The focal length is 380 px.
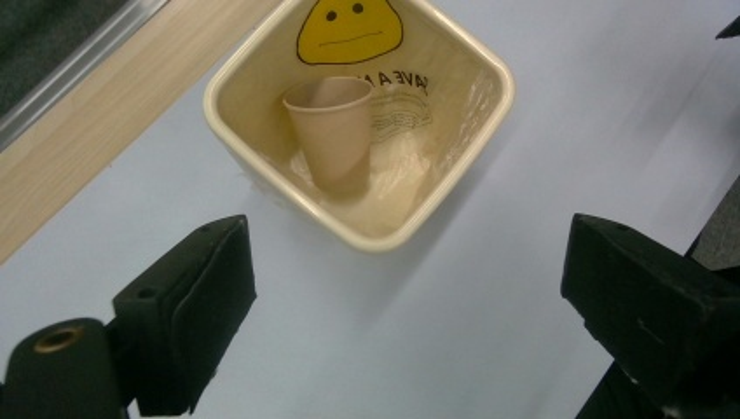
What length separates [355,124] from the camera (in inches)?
13.34

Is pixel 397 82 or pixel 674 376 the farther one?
pixel 397 82

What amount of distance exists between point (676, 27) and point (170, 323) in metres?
0.561

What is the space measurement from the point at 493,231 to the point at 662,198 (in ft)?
0.610

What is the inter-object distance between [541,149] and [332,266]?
9.67 inches

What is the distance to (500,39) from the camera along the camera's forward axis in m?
0.405

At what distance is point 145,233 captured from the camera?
35.8 cm

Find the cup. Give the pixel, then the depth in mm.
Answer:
(328, 128), 331 mm

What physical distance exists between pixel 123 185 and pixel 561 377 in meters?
0.462

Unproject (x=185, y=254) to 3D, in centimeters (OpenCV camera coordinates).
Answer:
(-3.6, 0.9, 7.4)

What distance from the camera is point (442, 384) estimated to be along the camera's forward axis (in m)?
0.356

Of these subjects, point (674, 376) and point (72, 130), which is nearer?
point (674, 376)

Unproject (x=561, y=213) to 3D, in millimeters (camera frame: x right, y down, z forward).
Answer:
(194, 4, 384)

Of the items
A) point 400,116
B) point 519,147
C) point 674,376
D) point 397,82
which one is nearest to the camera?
point 674,376

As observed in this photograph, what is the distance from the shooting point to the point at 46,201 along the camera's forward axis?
1.214ft

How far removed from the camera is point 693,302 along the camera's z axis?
60 millimetres

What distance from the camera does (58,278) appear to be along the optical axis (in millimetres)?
348

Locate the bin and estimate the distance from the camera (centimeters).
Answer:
[398, 191], 37.1 centimeters

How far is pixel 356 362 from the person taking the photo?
1.163 ft
